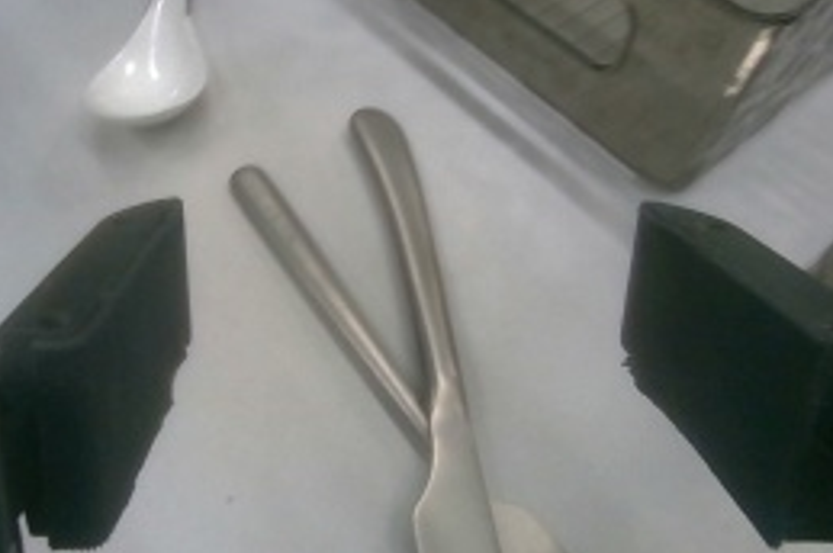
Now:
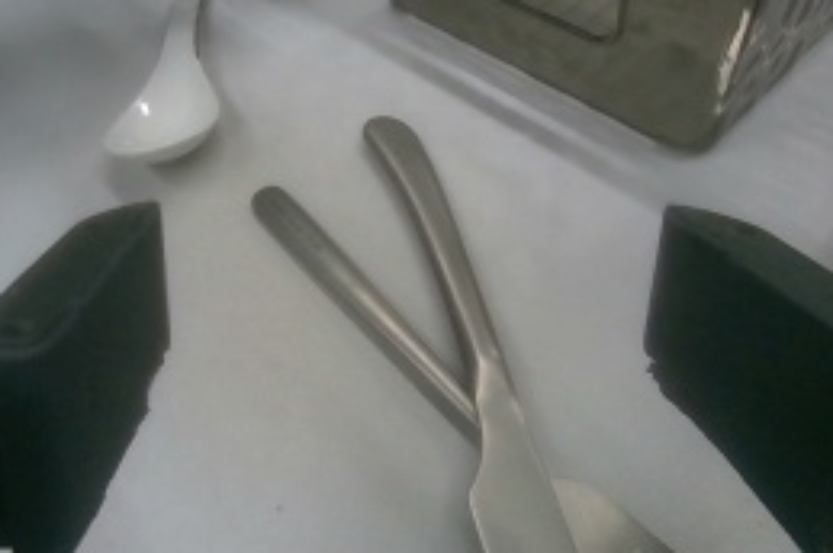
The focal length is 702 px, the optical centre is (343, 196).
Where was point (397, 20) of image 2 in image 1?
[396, 1]
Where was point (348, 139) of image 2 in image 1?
[334, 127]
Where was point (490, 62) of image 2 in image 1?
[485, 63]
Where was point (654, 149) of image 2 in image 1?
[633, 180]
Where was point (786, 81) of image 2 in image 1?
[768, 128]
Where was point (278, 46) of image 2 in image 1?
[272, 12]
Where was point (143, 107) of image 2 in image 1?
[128, 64]
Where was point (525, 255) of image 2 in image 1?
[495, 273]
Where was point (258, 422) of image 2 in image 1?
[217, 411]
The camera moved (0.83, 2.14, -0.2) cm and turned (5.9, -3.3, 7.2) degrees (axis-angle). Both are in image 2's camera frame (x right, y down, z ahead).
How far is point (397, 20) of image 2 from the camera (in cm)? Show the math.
Same point in image 1: (396, 1)
Lens distortion: small
Corrected for the turn = (396, 1) rotated by (-5.9, 3.3, -7.2) degrees = (415, 69)
Parallax in y = 69 - 20 = 49 px
Pixels from centre = 69 - 196 = -127 px
Depth = (focal length * move down - pixels from centre * move ahead) / parallax = (702 * 2.14 - (-127) * (-0.2)) / 49 = (1502.28 - 25.4) / 49 = 1476.88 / 49 = 30.1 cm
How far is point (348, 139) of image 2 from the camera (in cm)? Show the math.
Same point in image 1: (334, 127)
Lens distortion: small
Corrected for the turn = (334, 127) rotated by (-5.9, 3.3, -7.2) degrees = (370, 198)
Parallax in y = 198 - 139 = 59 px
Pixels from centre = 198 - 196 = 2 px
Depth = (focal length * move down - pixels from centre * move ahead) / parallax = (702 * 2.14 - 2 * (-0.2)) / 59 = (1502.28 - (-0.4)) / 59 = 1502.68 / 59 = 25.5 cm
